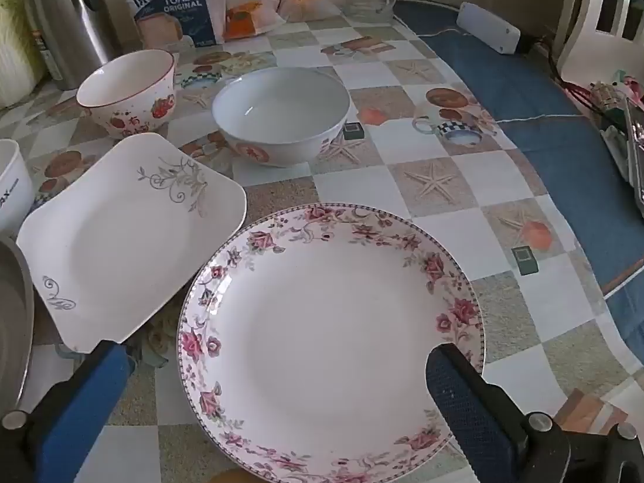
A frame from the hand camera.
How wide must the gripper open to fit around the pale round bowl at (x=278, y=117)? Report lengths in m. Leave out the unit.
0.110

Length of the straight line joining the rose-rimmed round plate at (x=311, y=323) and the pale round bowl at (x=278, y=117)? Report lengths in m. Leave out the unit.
0.186

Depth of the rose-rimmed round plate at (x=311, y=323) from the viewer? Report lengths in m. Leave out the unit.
0.225

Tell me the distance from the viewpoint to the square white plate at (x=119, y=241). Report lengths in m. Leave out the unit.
0.279

